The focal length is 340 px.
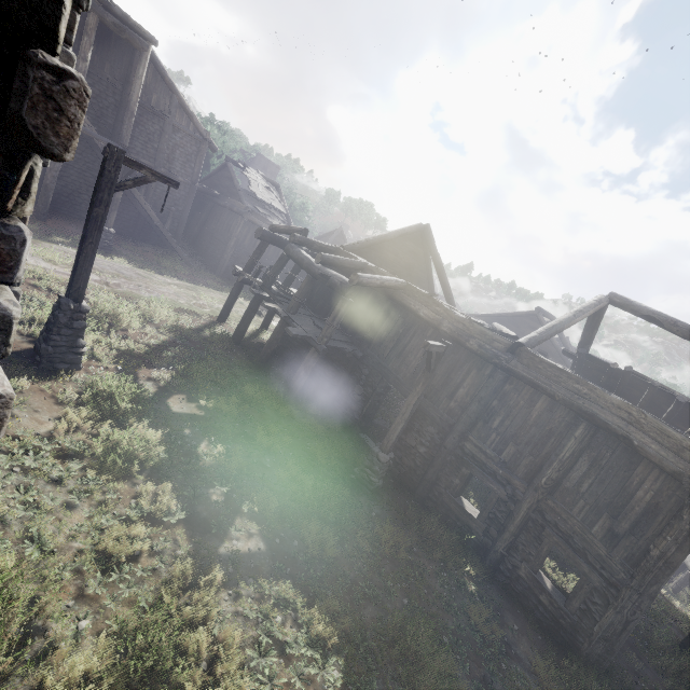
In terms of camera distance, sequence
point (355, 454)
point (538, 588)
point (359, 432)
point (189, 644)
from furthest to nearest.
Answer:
point (359, 432) > point (355, 454) > point (538, 588) > point (189, 644)

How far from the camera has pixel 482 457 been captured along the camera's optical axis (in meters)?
9.81

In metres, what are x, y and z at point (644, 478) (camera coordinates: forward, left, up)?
(7.58, -6.58, -2.93)

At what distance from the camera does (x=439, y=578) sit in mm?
7977

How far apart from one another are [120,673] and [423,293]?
445 inches

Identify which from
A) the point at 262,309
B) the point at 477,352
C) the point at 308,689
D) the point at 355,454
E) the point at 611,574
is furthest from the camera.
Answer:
the point at 262,309

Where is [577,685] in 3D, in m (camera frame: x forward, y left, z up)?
(7.11, -4.79, -7.01)

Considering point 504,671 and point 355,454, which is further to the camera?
point 355,454

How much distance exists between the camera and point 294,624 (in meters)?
5.62

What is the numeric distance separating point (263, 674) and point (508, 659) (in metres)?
5.12

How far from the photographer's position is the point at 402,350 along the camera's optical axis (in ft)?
40.4

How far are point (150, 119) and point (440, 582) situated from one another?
2670cm

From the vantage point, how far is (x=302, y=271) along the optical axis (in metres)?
31.2

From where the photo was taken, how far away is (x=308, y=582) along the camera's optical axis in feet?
20.7

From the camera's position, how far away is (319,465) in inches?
391

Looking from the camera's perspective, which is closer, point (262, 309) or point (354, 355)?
point (354, 355)

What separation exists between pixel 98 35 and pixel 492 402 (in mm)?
25398

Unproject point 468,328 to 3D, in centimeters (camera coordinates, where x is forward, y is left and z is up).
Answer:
(1088, -389, 53)

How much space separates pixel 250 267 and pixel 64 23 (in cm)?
1536

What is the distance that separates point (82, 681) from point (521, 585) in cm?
903

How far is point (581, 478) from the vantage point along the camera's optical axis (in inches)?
327

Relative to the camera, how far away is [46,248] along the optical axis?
43.0 feet

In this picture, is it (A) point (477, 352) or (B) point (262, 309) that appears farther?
(B) point (262, 309)
